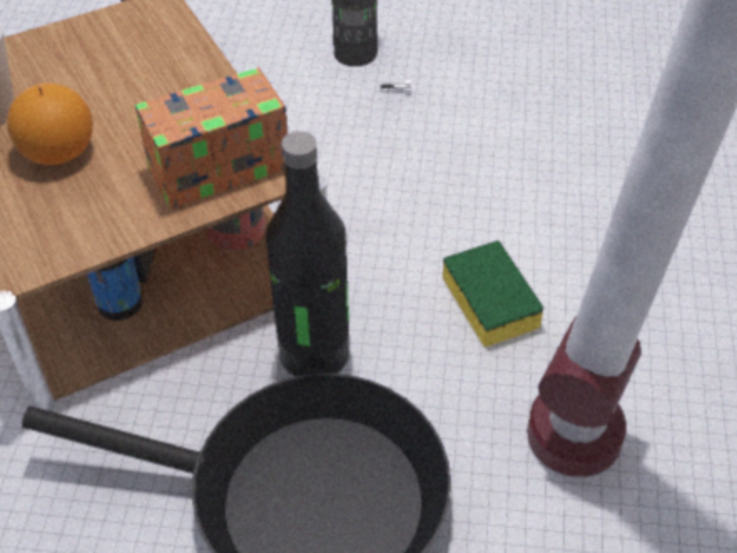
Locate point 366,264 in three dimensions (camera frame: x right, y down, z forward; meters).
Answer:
(-0.002, -0.013, 1.275)

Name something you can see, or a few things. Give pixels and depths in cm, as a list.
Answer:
- pan (303, 483): 109.0 cm
- sponge (492, 293): 120.1 cm

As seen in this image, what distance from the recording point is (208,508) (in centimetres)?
104.6

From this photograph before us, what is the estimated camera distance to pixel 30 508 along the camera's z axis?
108.0 cm

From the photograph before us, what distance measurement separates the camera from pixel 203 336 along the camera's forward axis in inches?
47.44

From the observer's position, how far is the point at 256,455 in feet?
3.645

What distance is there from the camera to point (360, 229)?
131.0cm

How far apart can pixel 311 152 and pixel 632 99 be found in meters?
0.645

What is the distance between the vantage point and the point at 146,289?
1.245 meters

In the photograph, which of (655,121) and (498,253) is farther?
(498,253)

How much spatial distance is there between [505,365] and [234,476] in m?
0.305

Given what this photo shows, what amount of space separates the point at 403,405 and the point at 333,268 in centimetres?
15.9

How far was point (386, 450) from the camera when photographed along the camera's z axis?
111.3 cm

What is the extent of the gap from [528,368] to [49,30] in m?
0.659

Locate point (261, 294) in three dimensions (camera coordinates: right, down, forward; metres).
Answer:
(-0.117, 0.020, 1.239)

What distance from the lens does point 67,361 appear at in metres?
1.183
